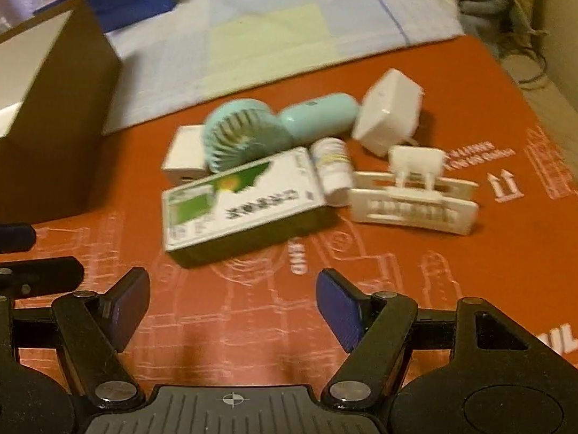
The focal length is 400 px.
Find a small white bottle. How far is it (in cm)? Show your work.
Position in the image: (333, 166)
Opposite edges: (319, 177), (351, 166)
Apparent size = sqrt((351 - 319)^2 + (177 - 166)^2) = 34 px
True size ≈ 2.3 cm
Depth = focal length * true size / apparent size = 400 * 2.3 / 34 = 27.1 cm
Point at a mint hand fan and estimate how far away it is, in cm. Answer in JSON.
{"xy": [266, 131], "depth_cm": 27.8}
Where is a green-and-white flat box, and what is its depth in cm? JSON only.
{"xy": [247, 207], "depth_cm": 25.5}
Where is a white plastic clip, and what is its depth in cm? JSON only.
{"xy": [415, 201], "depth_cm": 21.6}
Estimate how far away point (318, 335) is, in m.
0.22
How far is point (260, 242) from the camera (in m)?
0.26
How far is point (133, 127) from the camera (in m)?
0.40
